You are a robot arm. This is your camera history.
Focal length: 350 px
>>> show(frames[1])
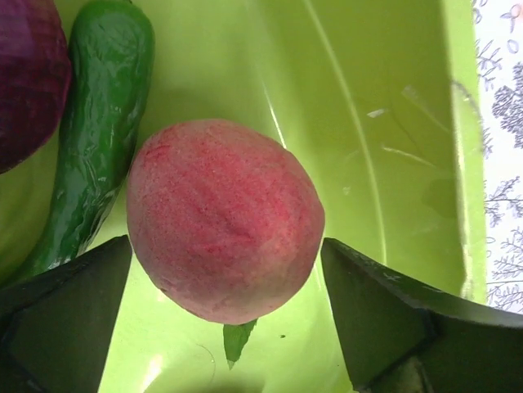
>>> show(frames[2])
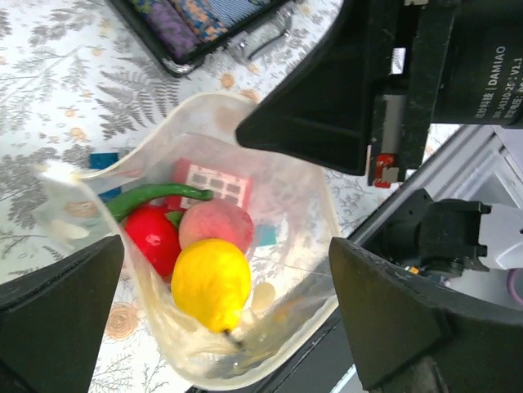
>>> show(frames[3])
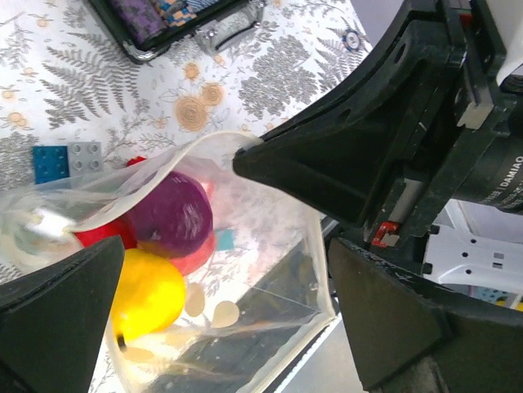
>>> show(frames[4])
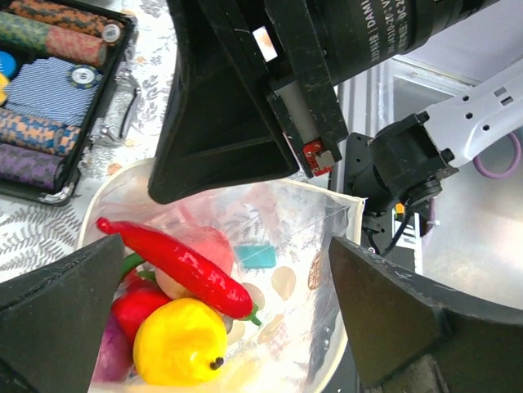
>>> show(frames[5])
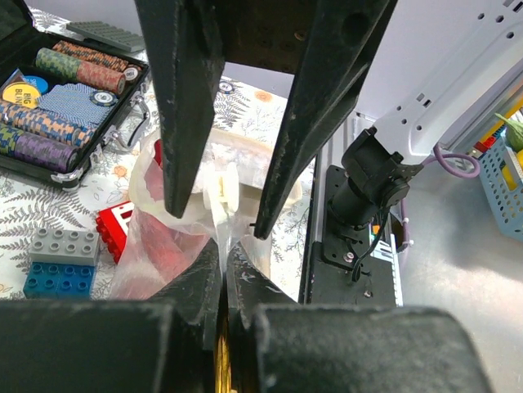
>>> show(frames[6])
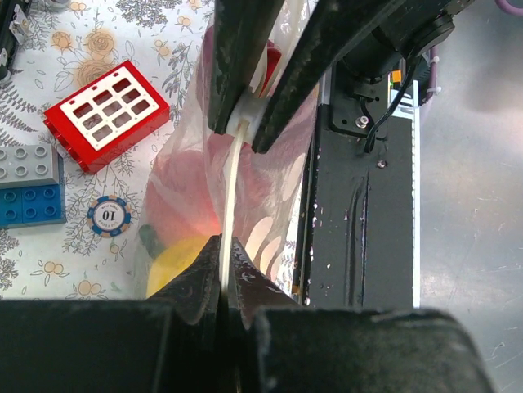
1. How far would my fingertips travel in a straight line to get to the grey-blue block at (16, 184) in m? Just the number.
0.236
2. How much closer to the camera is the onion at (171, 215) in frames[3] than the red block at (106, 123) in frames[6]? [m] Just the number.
0.070
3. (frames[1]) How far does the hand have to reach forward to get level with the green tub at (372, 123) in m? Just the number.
0.018
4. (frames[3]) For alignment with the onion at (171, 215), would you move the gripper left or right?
left
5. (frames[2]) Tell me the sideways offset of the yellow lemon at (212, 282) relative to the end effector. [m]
left: 0.011
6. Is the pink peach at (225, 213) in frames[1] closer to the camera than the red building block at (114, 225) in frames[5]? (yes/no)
Yes.
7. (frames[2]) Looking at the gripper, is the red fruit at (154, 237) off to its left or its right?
left
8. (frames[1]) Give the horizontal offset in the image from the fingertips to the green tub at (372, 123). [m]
right: 0.052
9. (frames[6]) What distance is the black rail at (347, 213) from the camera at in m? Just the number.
0.385
